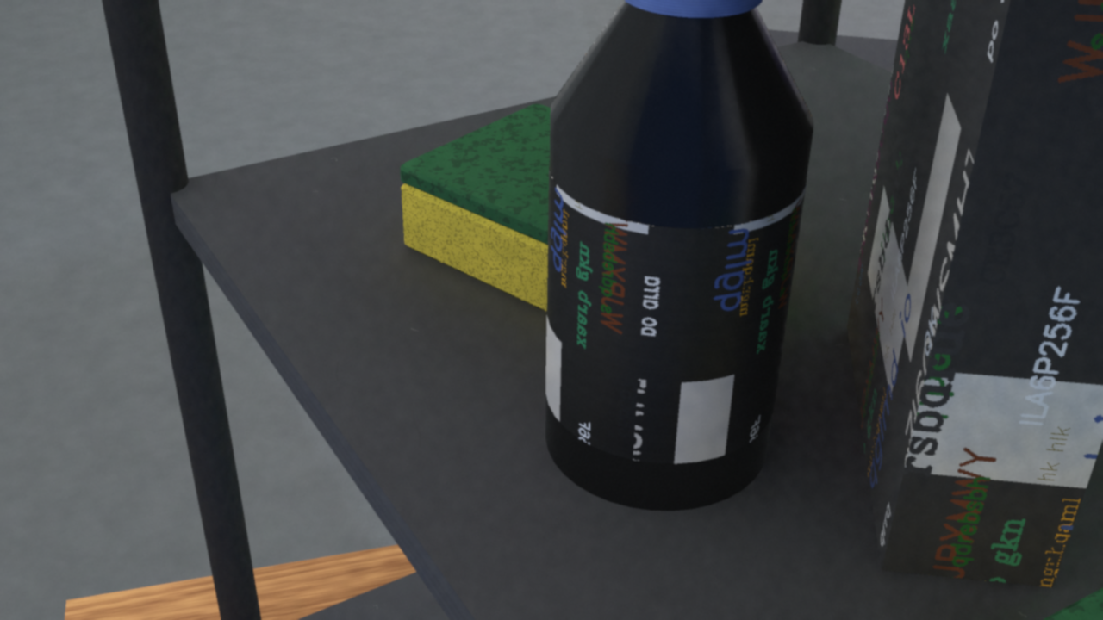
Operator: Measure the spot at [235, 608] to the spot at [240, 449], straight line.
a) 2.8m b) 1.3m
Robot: b
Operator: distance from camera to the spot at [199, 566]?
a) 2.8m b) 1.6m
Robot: b
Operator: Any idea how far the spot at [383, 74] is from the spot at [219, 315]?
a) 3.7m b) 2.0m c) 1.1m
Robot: c
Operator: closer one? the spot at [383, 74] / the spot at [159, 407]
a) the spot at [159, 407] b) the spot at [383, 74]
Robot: a
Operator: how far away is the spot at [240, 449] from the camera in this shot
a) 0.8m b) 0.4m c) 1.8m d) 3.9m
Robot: c
